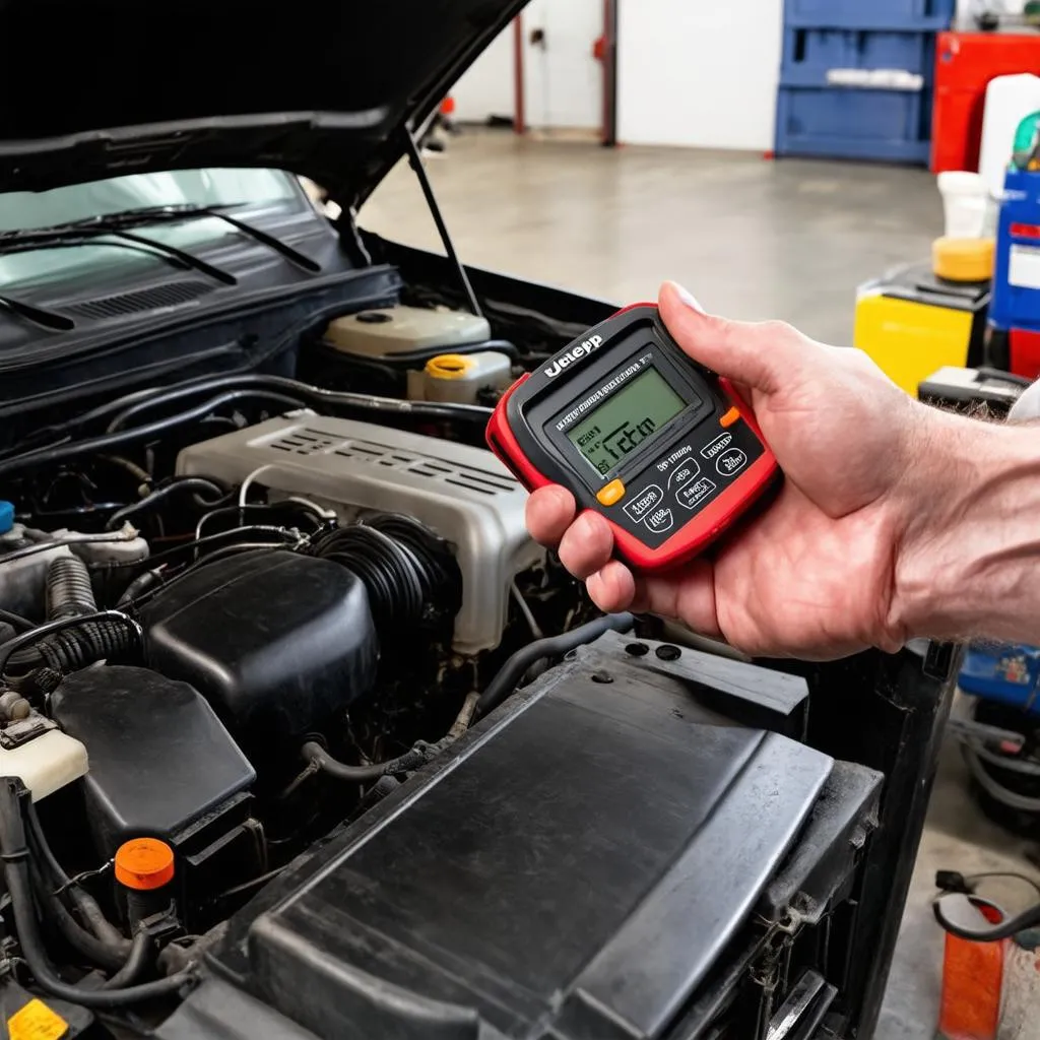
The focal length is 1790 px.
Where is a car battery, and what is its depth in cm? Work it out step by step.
Position in the image: (920, 323)
Edges: (855, 327), (985, 319)
Span in the image = sqrt((985 - 855)^2 + (327 - 319)^2) = 130 px
Physical span: about 29.4 cm
Depth = focal length * physical span / span in the image = 1790 * 29.4 / 130 = 404.8 cm
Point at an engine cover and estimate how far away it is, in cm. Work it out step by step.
Position in the image: (395, 486)
Edges: (192, 446), (535, 562)
Span in the image = sqrt((535 - 192)^2 + (562 - 446)^2) = 362 px
Physical span: about 46.3 cm
Depth = focal length * physical span / span in the image = 1790 * 46.3 / 362 = 228.9 cm
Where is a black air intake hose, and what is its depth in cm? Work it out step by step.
Position in the image: (397, 570)
Edges: (338, 527), (456, 612)
Span in the image = sqrt((456 - 338)^2 + (612 - 527)^2) = 145 px
Physical span: about 17.2 cm
Depth = focal length * physical span / span in the image = 1790 * 17.2 / 145 = 212.3 cm
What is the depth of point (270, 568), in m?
2.024
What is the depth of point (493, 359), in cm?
274.7
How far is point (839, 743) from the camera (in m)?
2.232
